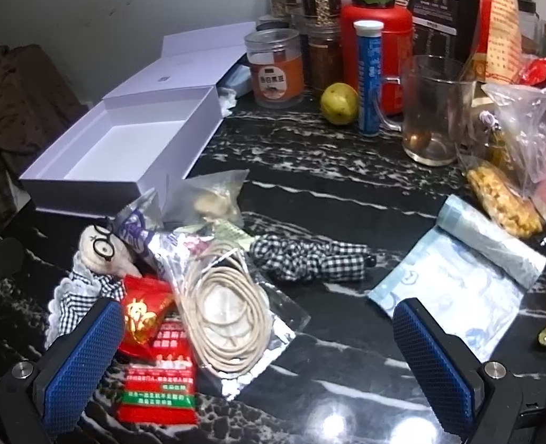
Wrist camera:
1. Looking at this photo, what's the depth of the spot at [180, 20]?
64 cm
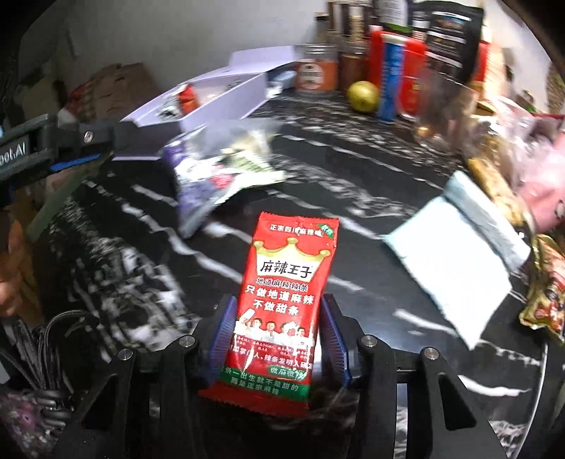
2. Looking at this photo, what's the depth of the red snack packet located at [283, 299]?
11 cm
